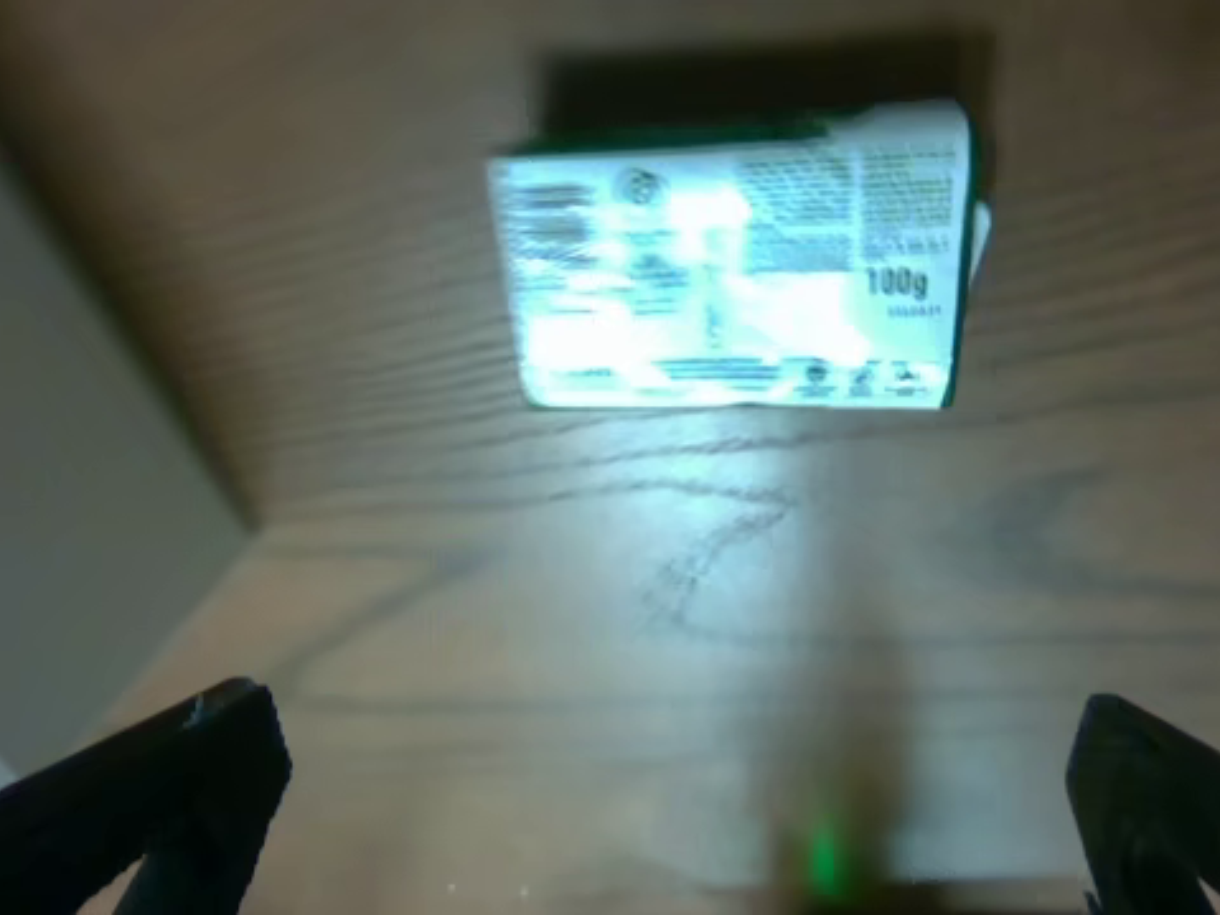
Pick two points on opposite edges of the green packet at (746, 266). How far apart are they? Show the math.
True span ≈ 5.2 cm
Endpoints: (732, 132), (762, 402)
Span in pixels = √((762 - 732)² + (402 - 132)²) = 272 px
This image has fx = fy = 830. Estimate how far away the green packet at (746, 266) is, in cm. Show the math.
Distance from the camera = focal length · true span / span in pixels = 830 · 5.2 / 272 = 15.9 cm
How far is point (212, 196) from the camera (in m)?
0.190
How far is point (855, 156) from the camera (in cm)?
14.4
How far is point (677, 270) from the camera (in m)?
0.157
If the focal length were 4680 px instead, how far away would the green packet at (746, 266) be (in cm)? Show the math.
Distance from the camera = focal length · true span / span in pixels = 4680 · 5.2 / 272 = 89.5 cm
